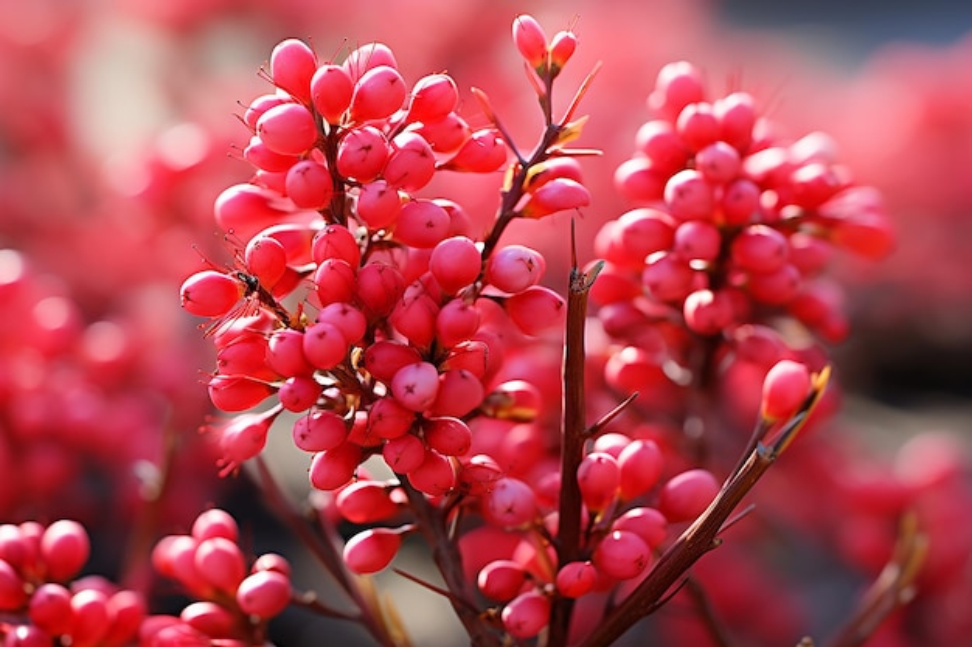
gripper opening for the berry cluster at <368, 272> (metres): 0.05
